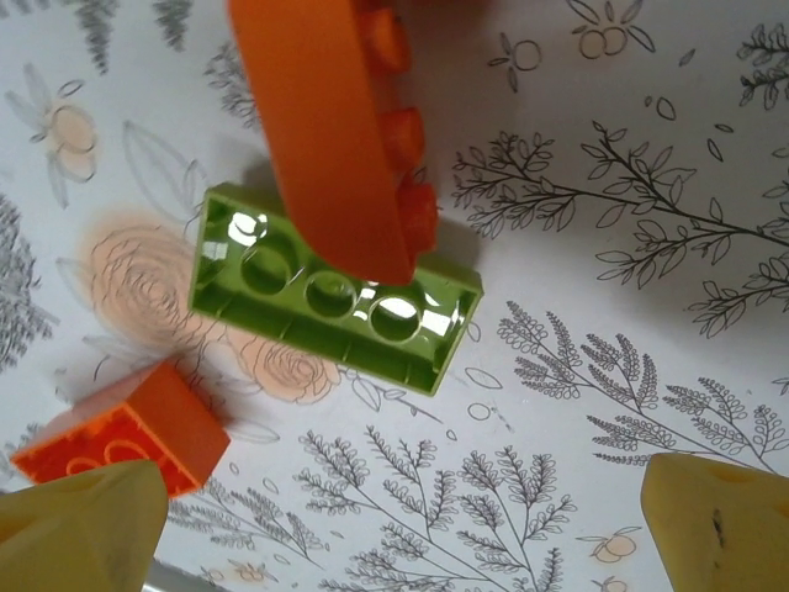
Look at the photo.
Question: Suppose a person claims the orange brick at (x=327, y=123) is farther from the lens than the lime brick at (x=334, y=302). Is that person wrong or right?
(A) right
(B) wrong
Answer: B

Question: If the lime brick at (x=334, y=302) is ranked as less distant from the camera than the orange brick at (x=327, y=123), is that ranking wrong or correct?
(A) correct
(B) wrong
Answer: B

